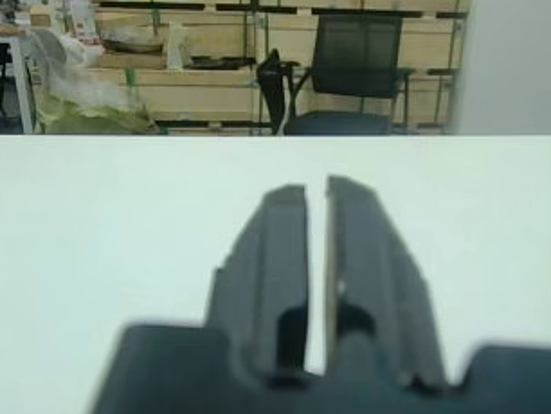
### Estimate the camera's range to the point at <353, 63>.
2.14 meters

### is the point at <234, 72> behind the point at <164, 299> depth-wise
Yes

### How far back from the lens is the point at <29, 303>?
0.31 meters

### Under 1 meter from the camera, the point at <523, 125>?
No

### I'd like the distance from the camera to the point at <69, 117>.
2.04 meters

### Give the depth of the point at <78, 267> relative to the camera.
0.35 meters

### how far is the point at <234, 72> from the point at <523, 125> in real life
1.40 meters

